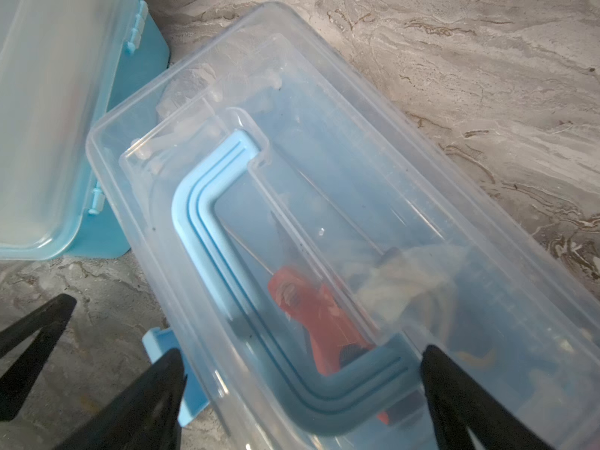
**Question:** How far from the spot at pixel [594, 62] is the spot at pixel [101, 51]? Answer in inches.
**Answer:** 17.8

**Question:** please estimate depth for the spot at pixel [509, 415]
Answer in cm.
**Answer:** 6.4

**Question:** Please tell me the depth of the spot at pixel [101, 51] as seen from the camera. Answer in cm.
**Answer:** 21.8

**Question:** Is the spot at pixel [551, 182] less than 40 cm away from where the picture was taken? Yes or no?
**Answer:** yes

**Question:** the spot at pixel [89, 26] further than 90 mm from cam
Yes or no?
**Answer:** yes

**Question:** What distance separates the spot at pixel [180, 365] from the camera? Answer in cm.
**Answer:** 9.4

